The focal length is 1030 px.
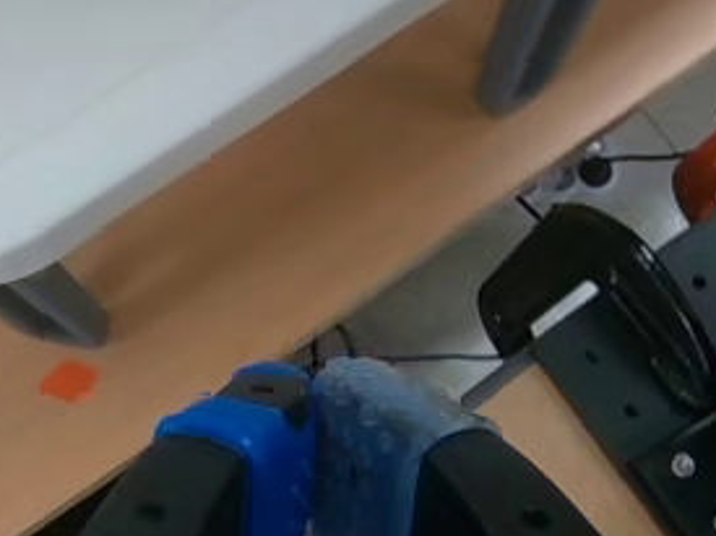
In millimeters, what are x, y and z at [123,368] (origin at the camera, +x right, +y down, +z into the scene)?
(-116, 49, 495)

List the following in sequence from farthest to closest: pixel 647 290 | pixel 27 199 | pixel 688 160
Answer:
1. pixel 688 160
2. pixel 647 290
3. pixel 27 199

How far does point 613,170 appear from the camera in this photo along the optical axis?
126.4 centimetres

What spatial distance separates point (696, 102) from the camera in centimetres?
130.1

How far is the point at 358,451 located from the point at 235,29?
0.659ft

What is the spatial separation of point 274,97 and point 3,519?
287 mm

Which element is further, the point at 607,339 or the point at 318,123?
the point at 318,123

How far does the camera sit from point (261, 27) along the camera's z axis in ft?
0.97

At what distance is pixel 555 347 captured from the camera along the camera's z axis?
0.49 m

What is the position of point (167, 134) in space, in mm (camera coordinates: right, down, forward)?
(-53, -37, 286)

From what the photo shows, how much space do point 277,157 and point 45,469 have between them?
194 millimetres

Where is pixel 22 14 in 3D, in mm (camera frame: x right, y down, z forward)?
(-96, -73, 292)

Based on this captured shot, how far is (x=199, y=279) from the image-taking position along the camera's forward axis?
50.5 cm

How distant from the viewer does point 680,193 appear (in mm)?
580

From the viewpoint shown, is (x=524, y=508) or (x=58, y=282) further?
(x=58, y=282)

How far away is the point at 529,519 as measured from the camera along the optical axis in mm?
94

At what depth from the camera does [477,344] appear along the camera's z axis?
3.590 feet

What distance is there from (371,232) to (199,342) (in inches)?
3.94

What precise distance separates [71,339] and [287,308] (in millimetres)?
106

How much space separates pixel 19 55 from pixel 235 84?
62 mm

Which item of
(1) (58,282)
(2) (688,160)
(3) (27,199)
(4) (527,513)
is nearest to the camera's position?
(4) (527,513)

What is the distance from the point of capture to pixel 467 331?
1.10m

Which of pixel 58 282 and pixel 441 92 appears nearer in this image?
pixel 58 282
